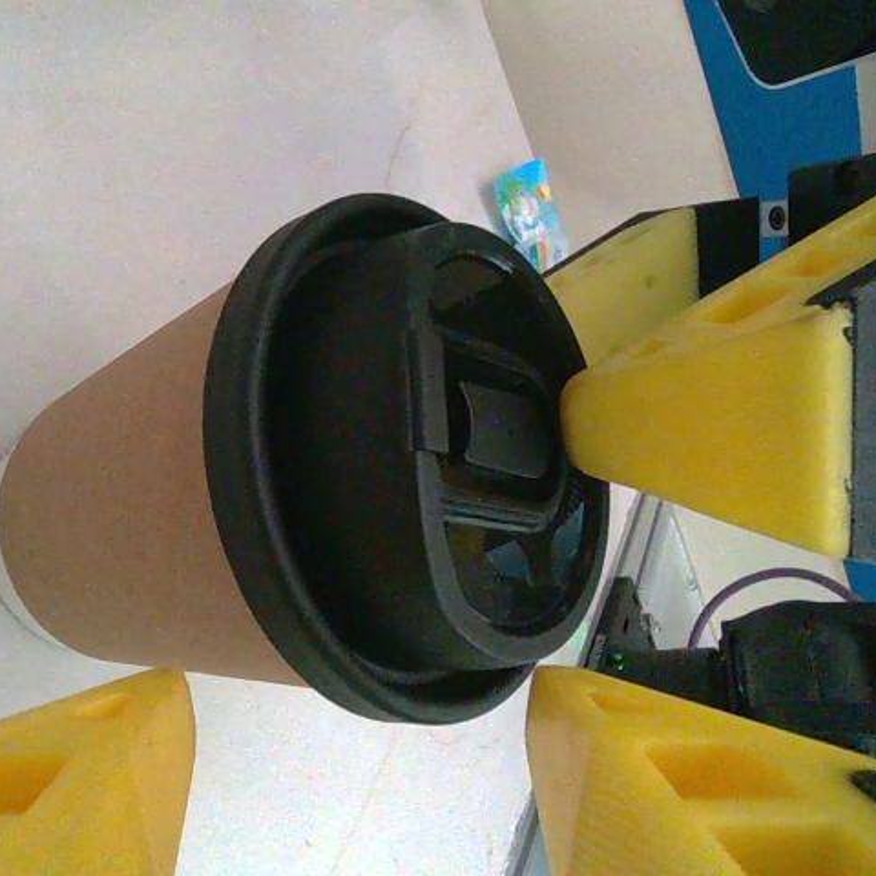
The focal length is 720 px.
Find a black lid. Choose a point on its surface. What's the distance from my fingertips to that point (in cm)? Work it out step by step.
Where the fingertips would meet: pixel (359, 704), depth ≈ 9.4 cm
Black lid: pixel (409, 521), depth ≈ 8.1 cm
Ahead = object depth - fingertip depth = 8.1 - 9.4 = -1.3 cm
Right of the fingertips ≈ 0.5 cm
Down from the fingertips ≈ -2.5 cm
Total distance = √(ahead² + right² + down²) = √((-1.3)² + 0.5² + (-2.5)²) = 2.9 cm
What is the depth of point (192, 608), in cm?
10.2
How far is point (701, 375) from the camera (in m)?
0.097
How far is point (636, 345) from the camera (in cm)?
11.0
